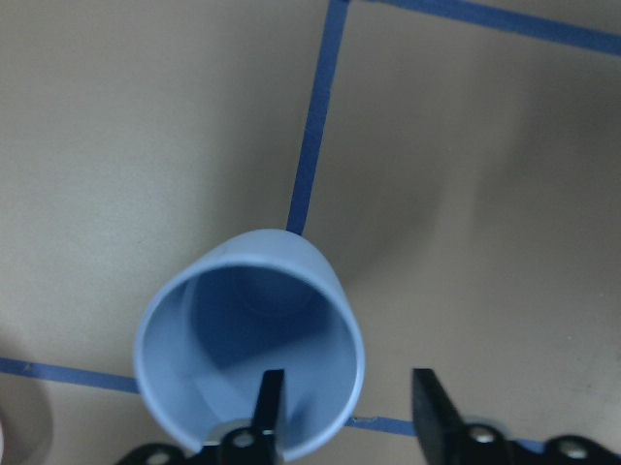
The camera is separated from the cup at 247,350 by 8.7 in.
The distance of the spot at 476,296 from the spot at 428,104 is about 4.4 in.
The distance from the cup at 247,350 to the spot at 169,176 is 4.0 in.
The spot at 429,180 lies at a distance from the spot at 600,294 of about 4.8 in.
